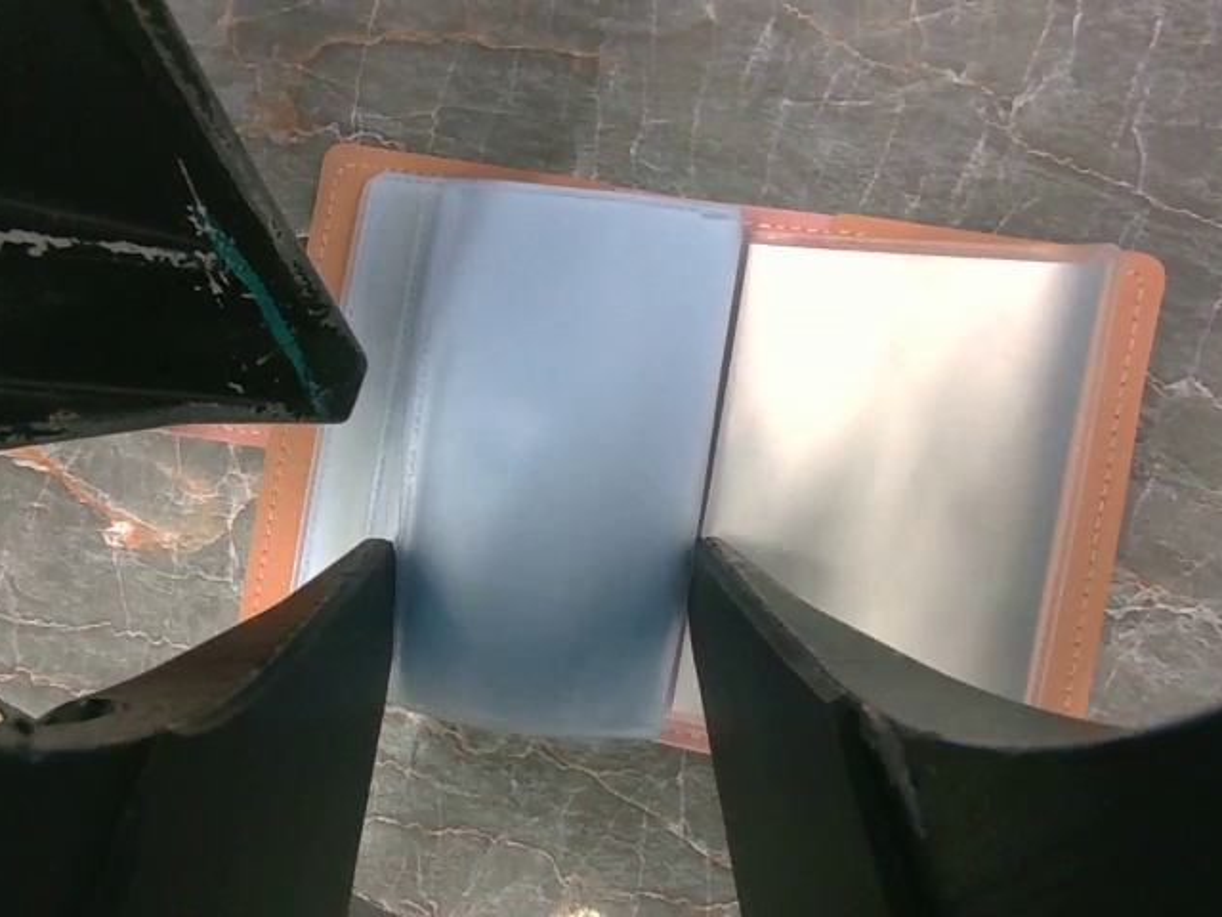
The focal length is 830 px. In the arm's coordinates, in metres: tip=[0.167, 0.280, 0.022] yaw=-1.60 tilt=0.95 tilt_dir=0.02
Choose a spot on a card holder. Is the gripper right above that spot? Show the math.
Card holder: at (737, 440)
Where the gripper would land: (543, 556)
Offset right in the image ≈ 0.035 m
Offset up in the image ≈ 0.020 m
Image right, in the arm's axes = (cos(yaw), sin(yaw)) = (cos(-1.60), sin(-1.60)) = (-0.029, -1.000)
Image up, in the arm's axes = (-sin(yaw), cos(yaw)) = (1.000, -0.029)
Move = offset right * image right + offset up * image up = 0.035 * (-0.029, -1.000) + 0.020 * (1.000, -0.029) = (0.019, -0.036) m
Goal = tip + move = (0.167, 0.280) + (0.019, -0.036) = (0.186, 0.244) m
Distance to move = sqrt(0.019^2 + (-0.036)^2) = 0.041 m
Lined up (within 0.02 m)? 0.041 >= 0.02, so no
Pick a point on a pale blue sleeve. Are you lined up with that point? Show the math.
Pale blue sleeve: at (556, 440)
Where the gripper would land: (543, 556)
Offset right in the image ≈ 0.003 m
Offset up in the image ≈ 0.020 m
Image right, in the arm's axes = (cos(yaw), sin(yaw)) = (cos(-1.60), sin(-1.60)) = (-0.029, -1.000)
Image up, in the arm's axes = (-sin(yaw), cos(yaw)) = (1.000, -0.029)
Move = offset right * image right + offset up * image up = 0.003 * (-0.029, -1.000) + 0.020 * (1.000, -0.029) = (0.020, -0.004) m
Goal = tip + move = (0.167, 0.280) + (0.020, -0.004) = (0.187, 0.276) m
Distance to move = sqrt(0.020^2 + (-0.004)^2) = 0.02040 m
Lined up (within 0.02 m)? 0.02040 >= 0.02, so no
